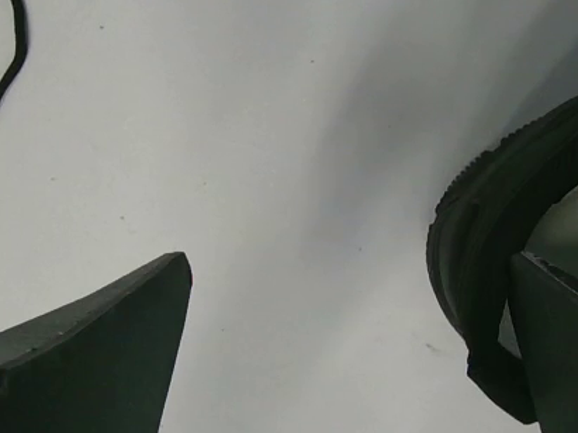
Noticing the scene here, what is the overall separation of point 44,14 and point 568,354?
0.254 m

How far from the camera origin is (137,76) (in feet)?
0.842

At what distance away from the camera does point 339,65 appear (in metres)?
0.235

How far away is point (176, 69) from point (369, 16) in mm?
89

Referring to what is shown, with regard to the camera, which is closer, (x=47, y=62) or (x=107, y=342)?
(x=107, y=342)

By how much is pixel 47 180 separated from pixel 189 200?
73 millimetres

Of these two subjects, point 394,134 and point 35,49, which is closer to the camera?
point 394,134

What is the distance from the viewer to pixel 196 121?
257 mm

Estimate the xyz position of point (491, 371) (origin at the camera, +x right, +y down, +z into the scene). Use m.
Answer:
(0.065, 0.050, 0.173)

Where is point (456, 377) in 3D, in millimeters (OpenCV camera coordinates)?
(84, 81, 270)

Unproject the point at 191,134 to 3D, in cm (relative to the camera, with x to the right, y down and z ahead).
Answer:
(-4.4, -3.8, 25.9)

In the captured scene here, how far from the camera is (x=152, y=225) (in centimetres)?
27.9

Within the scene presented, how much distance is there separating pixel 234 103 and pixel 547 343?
0.578ft

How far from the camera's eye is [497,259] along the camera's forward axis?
6.68 inches

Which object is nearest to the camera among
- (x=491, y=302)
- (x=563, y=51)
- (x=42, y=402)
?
(x=42, y=402)

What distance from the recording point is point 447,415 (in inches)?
10.92

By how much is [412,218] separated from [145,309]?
0.155 metres

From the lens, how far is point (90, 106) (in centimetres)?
26.6

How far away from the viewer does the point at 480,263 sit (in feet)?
0.559

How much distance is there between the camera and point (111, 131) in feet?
0.878

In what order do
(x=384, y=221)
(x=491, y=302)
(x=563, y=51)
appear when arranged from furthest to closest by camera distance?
1. (x=384, y=221)
2. (x=563, y=51)
3. (x=491, y=302)

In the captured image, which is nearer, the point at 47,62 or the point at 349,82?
the point at 349,82

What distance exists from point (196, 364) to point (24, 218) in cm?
11.5
